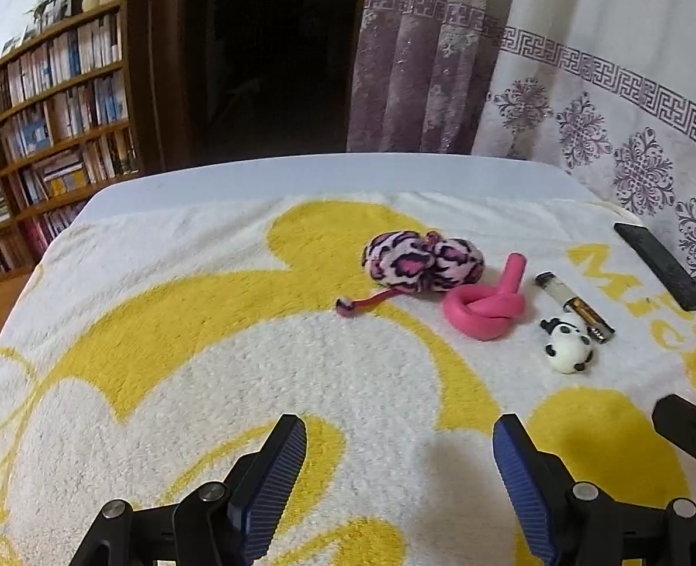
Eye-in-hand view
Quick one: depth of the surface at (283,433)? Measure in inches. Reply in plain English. The surface at (283,433) lies at roughly 4.1 in from the camera.
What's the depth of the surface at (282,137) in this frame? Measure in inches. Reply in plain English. Measured from the camera, the surface at (282,137) is 88.2 in away.
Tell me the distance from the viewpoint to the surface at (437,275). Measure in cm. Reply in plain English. Looking through the camera, the surface at (437,275) is about 24.8 cm away.
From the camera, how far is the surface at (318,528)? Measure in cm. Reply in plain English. The distance from the camera to the surface at (318,528) is 13.7 cm.
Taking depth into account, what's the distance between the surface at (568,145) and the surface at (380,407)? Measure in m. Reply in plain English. The distance from the surface at (568,145) to the surface at (380,407) is 0.584 m.
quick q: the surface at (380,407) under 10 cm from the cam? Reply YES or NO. NO
